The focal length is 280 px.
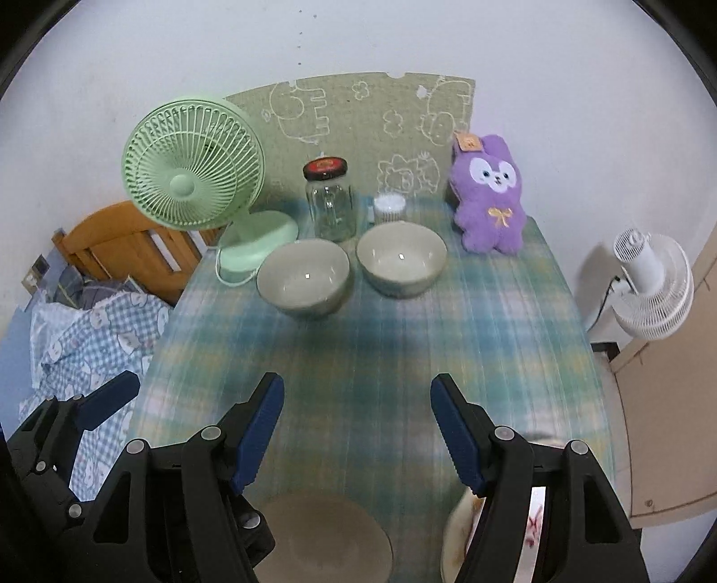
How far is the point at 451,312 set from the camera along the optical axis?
1.254ft

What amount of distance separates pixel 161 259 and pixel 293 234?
1.835 ft

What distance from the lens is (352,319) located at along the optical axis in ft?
1.276

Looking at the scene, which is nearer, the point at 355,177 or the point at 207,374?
the point at 207,374

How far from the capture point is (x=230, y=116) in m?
0.245

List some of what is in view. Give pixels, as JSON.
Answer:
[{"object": "brown round plate", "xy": [325, 536]}]

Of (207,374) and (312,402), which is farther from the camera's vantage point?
(207,374)

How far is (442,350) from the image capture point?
34.7 cm

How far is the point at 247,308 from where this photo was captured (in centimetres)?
41.7

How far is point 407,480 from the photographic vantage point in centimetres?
25.3

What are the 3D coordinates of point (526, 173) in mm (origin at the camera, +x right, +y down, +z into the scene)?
(359, -281, 454)

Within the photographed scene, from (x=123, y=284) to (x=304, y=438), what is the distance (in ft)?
3.129

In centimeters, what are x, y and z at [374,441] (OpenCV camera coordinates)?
(1.9, 15.1, 28.4)

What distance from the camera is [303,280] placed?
0.401 meters

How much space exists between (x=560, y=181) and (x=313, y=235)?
56.0 cm

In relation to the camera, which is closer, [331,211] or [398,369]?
[398,369]

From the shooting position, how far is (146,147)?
23.3 centimetres

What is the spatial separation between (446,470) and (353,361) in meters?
0.177
